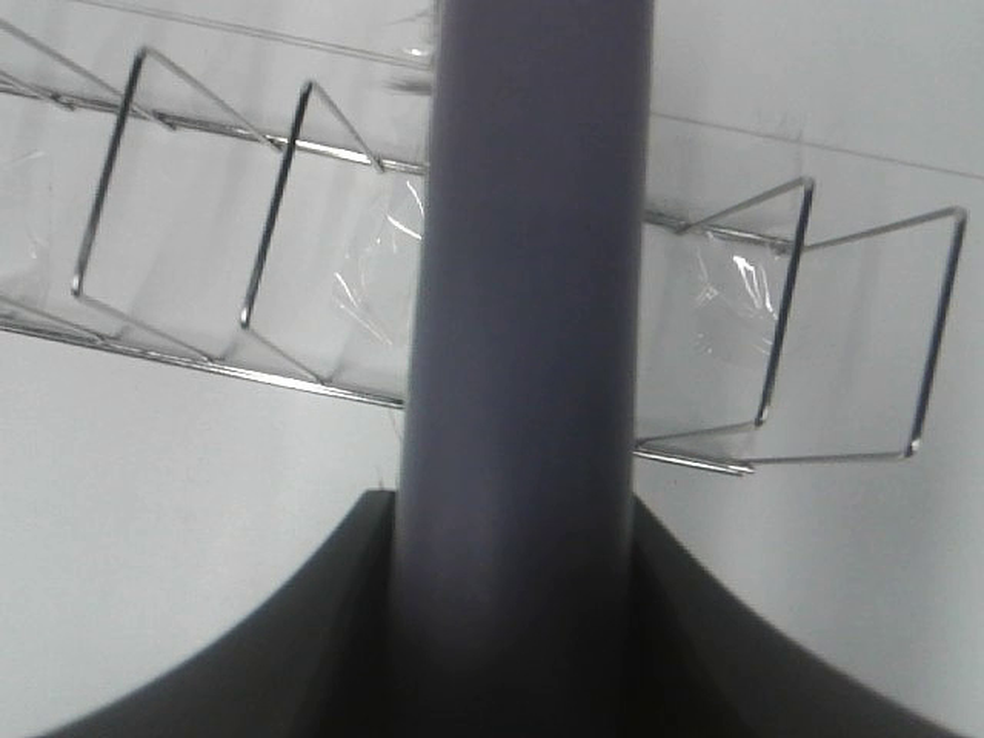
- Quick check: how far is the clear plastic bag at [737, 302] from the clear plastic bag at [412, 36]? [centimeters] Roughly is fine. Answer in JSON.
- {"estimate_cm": 15}
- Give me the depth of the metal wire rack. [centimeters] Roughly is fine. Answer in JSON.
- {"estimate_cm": 26}
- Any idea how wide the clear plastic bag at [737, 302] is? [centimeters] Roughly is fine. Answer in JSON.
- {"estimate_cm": 3}
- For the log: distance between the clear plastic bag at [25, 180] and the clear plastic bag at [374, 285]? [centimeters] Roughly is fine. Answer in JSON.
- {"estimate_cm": 12}
